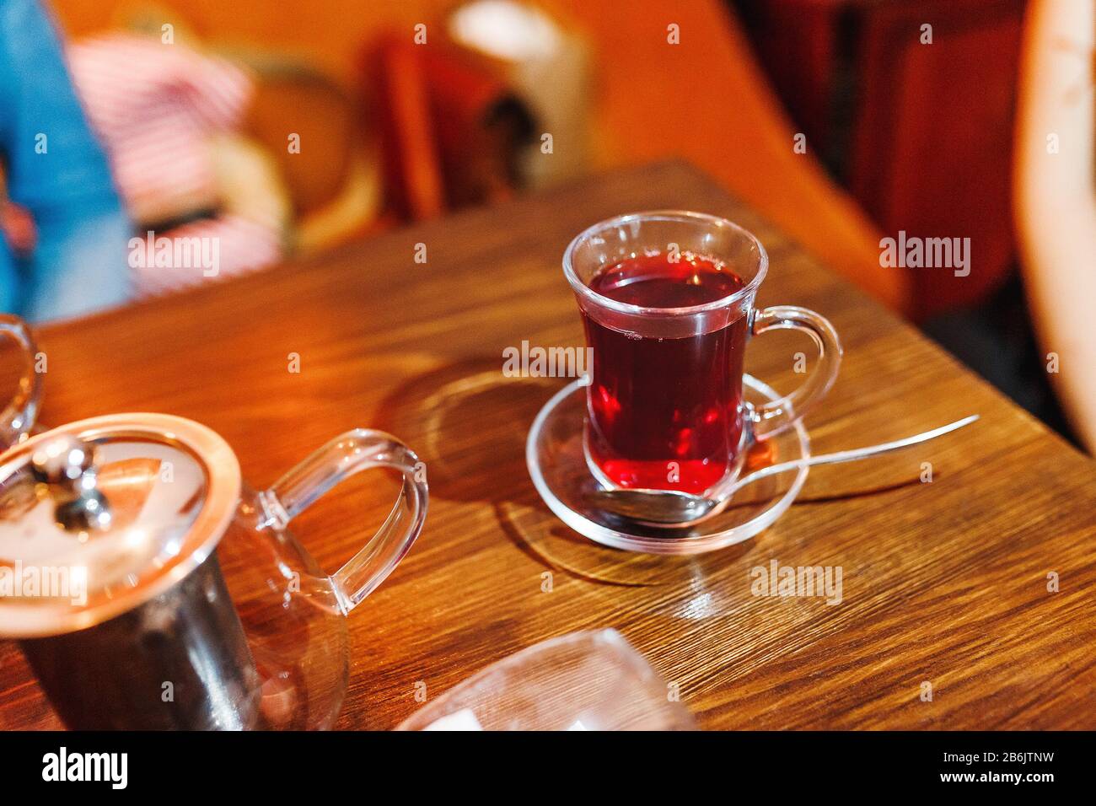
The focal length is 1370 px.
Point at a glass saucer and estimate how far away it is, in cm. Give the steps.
Pixel: (628, 535)
Edges: (529, 470), (797, 493)
Size in the image = √((797 − 529)² + (493 − 470)²) = 269 px
Physical size ≈ 10.9 cm
Depth = focal length × physical size / size in the image = 1370 × 10.9 / 269 = 55.5 cm
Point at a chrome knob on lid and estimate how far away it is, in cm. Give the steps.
Pixel: (72, 482)
Edges: (53, 438), (92, 529)
Size in the image = √((92 − 53)² + (529 − 438)²) = 99 px
Physical size ≈ 3.1 cm
Depth = focal length × physical size / size in the image = 1370 × 3.1 / 99 = 42.9 cm
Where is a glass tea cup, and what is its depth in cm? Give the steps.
Pixel: (679, 349)
Edges: (662, 211), (700, 493)
Size in the image = √((700 − 662)² + (493 − 211)²) = 285 px
Physical size ≈ 11.4 cm
Depth = focal length × physical size / size in the image = 1370 × 11.4 / 285 = 54.8 cm
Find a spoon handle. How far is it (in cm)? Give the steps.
Pixel: (854, 452)
Edges: (731, 485), (976, 419)
Size in the image = √((976 − 731)² + (485 − 419)²) = 254 px
Physical size ≈ 10.3 cm
Depth = focal length × physical size / size in the image = 1370 × 10.3 / 254 = 55.6 cm
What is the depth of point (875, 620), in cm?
50.6
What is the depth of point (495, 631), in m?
0.513
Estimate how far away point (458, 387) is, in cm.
63.9
